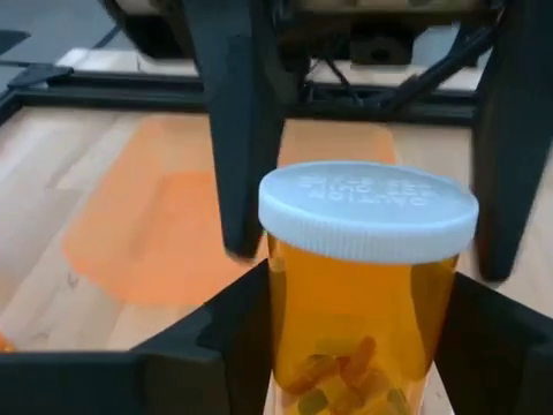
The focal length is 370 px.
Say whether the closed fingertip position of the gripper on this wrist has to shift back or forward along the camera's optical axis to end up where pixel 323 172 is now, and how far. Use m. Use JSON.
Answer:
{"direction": "back", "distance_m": 0.023}

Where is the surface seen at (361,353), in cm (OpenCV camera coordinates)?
(1.6, 2.8, 7.0)

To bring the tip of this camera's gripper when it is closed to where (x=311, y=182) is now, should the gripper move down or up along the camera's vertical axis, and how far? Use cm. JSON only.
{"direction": "up", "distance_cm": 2.5}

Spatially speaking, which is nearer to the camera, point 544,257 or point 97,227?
point 97,227

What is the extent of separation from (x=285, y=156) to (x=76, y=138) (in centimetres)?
26.8

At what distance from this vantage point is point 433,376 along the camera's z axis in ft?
0.86

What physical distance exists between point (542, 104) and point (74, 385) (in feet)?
0.29

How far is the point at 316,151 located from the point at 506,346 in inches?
13.45

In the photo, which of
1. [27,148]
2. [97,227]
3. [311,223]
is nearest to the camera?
[311,223]

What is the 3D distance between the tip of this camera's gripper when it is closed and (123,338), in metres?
0.25

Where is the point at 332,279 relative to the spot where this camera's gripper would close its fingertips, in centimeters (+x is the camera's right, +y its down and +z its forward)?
(-1.2, -0.7, -4.2)

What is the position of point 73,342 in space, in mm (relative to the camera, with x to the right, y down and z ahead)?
(-154, 103, 299)

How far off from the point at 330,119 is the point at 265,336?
421 millimetres

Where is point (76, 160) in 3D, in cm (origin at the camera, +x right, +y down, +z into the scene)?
(-22.8, -5.4, 45.5)

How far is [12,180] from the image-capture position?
434mm

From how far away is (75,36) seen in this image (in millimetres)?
2758

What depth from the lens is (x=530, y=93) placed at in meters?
0.07

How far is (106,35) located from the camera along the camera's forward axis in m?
2.76

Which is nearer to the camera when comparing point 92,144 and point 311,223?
point 311,223

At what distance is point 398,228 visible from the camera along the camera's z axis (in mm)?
59

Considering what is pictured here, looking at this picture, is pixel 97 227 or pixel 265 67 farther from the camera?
pixel 97 227

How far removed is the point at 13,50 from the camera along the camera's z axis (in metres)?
2.60

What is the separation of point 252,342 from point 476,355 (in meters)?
0.04

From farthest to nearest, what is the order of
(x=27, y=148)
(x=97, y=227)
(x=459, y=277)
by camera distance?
(x=27, y=148) → (x=97, y=227) → (x=459, y=277)

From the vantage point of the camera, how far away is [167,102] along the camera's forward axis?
510mm

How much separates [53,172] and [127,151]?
0.14 meters

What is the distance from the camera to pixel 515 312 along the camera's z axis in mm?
66
